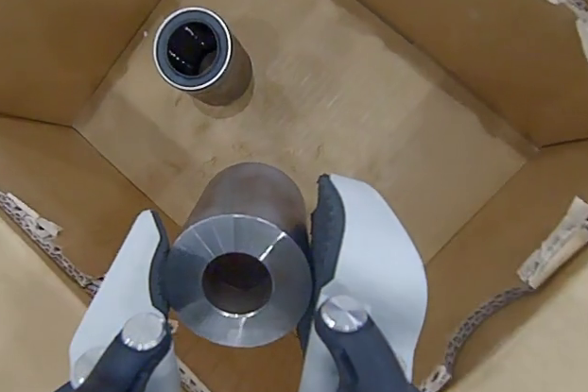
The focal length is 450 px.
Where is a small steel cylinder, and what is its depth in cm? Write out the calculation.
Location: (187, 35)
Opposite edges: (167, 82), (234, 36)
Size in pixels = sqrt((234 - 167)^2 + (82 - 36)^2) = 81 px
True size: about 5.0 cm
Depth = focal length * true size / size in pixels = 450 * 5.0 / 81 = 27.8 cm
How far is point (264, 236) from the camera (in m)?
0.103
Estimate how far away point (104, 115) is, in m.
0.368
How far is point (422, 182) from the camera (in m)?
0.322
